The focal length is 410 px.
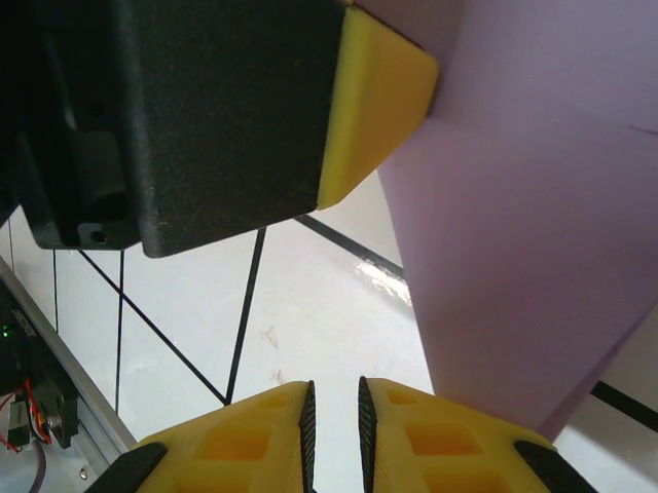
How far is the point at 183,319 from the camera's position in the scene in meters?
0.194

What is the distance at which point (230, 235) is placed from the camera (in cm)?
7.8

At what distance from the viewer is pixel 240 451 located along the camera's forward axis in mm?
72

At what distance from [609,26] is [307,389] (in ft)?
0.299

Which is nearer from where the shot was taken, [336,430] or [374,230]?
[374,230]

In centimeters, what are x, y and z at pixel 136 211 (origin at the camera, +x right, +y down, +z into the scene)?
(-3.4, -0.7, 7.1)

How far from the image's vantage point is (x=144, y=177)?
65mm

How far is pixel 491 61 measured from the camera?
3.48 inches

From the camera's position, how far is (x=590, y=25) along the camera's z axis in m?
0.076

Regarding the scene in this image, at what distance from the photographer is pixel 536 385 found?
0.095 m

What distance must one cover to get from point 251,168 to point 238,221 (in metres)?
0.011

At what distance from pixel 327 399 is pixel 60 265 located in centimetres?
24.9

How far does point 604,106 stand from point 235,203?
2.85 inches

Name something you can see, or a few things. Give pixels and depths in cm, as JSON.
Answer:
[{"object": "table", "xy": [329, 309], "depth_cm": 13.3}, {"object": "sheet", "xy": [535, 256], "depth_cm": 9.0}]

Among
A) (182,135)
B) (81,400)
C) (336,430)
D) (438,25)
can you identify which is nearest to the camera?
(182,135)

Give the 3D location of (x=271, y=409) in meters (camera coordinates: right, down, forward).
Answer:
(-0.011, 0.030, 0.075)

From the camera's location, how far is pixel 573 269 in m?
0.086

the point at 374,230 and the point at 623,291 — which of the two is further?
the point at 374,230
